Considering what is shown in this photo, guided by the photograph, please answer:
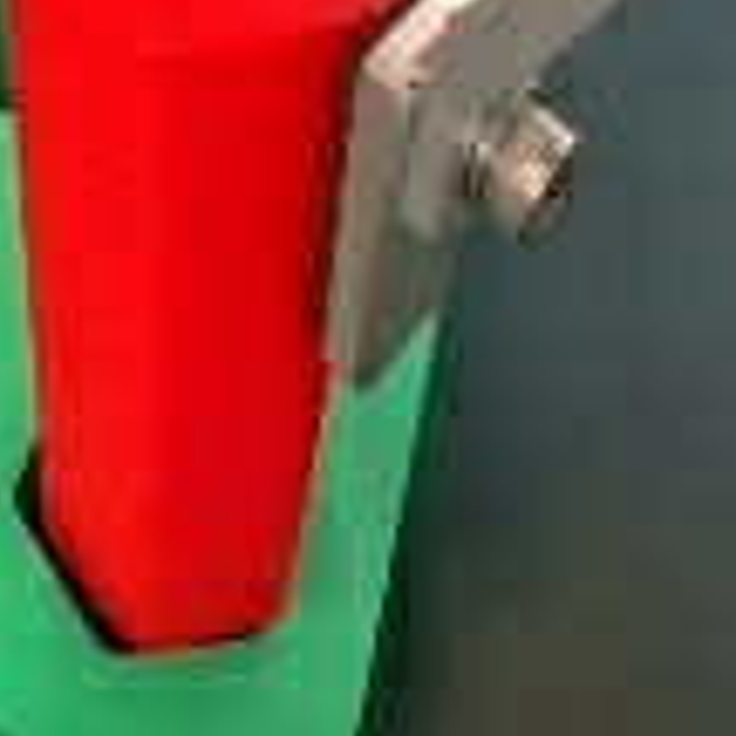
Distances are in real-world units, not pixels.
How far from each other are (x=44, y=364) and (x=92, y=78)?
50 mm

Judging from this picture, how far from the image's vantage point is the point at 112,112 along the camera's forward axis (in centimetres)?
12.0

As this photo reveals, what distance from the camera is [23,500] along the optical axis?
0.621 ft

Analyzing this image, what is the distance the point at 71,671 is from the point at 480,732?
80 millimetres

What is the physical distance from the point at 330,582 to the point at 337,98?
91 millimetres

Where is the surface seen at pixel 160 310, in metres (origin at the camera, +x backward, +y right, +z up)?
(-0.134, -0.027, 0.006)

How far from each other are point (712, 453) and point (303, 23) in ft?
0.43

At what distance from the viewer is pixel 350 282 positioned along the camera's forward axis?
132 mm

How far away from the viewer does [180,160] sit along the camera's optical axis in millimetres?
119

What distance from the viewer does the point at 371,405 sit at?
8.62 inches

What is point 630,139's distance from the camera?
0.29 m

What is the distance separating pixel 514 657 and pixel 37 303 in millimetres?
111

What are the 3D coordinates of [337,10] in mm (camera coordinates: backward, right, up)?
(-117, -4, 29)

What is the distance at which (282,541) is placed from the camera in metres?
0.18

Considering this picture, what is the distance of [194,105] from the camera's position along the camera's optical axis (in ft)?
0.38

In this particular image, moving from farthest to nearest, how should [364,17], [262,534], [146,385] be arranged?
[262,534] → [146,385] → [364,17]

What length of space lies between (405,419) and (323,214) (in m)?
0.09

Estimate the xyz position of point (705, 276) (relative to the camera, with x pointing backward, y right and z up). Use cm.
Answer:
(-24.7, 7.2, 1.5)

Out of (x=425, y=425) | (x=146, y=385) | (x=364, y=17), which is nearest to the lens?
(x=364, y=17)

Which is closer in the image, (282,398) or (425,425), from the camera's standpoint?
(282,398)

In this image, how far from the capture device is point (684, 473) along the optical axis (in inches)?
8.64

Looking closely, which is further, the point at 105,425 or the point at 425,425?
the point at 425,425
